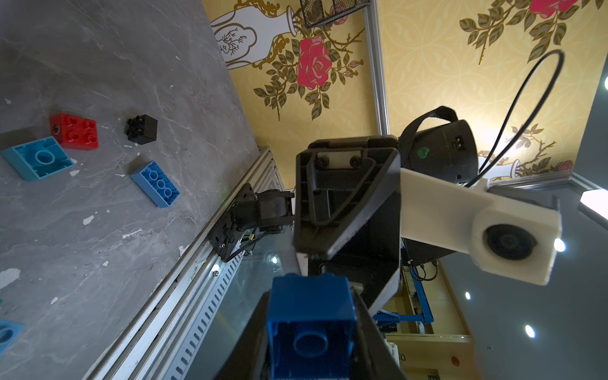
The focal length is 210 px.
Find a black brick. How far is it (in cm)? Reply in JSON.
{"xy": [142, 129], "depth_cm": 30.3}
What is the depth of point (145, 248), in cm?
31.0
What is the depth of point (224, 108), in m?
0.55
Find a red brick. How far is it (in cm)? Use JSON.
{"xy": [75, 130], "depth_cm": 23.8}
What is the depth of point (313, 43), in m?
0.61
